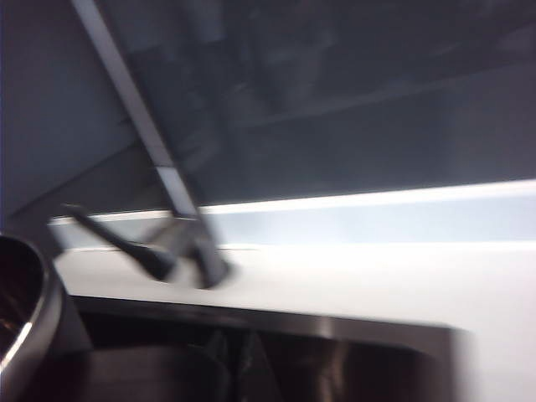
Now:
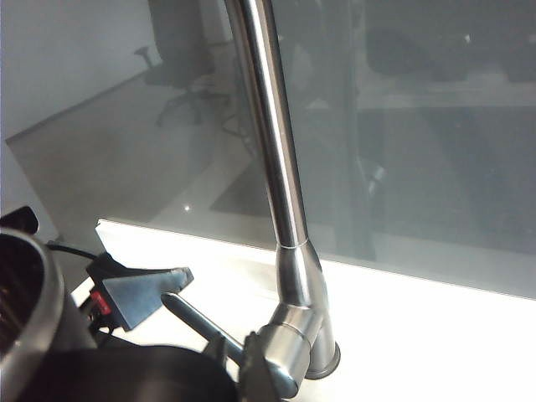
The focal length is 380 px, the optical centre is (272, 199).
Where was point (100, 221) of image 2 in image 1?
[53, 219]
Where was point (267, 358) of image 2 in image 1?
[144, 244]
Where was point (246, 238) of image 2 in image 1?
[163, 201]
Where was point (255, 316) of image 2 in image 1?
hidden
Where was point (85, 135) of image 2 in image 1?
[32, 139]
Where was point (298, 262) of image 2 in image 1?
[170, 181]
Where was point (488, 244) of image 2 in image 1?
[317, 158]
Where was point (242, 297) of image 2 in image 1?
hidden
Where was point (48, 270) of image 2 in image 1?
on the gripper
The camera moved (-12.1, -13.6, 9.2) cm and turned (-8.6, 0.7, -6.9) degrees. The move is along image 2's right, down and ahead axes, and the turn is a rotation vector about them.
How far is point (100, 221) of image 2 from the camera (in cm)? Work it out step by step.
Match in image 1: (53, 219)
Lens distortion: small
Without the rotation = (53, 219) rotated by (8.6, -0.7, 6.9) degrees = (47, 135)
Disparity in y = 135 − 221 = -86 px
Pixels from centre = 135 − 199 = -64 px
Depth = (focal length × move down − pixels from centre × move ahead) / disparity = (380 × (-13.6) − (-64) × 9.2) / (-86) = (-5168 − (-588.8)) / (-86) = -4579.2 / (-86) = 53.2 cm
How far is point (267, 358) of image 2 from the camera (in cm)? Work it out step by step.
Match in image 1: (144, 244)
Lens distortion: small
Without the rotation = (144, 244) rotated by (8.6, -0.7, 6.9) degrees = (138, 171)
Disparity in y = 171 − 358 = -187 px
Pixels from centre = 171 − 199 = -28 px
Depth = (focal length × move down − pixels from centre × move ahead) / disparity = (380 × (-13.6) − (-28) × 9.2) / (-187) = (-5168 − (-257.6)) / (-187) = -4910.4 / (-187) = 26.3 cm
